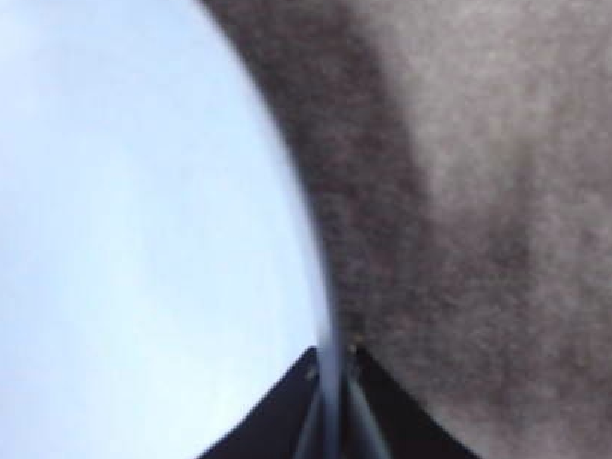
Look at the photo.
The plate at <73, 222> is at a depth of 17.3 centimetres.
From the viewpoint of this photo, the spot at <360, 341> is 14.0 centimetres away.
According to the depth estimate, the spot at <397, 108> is 13.1 centimetres from the camera.
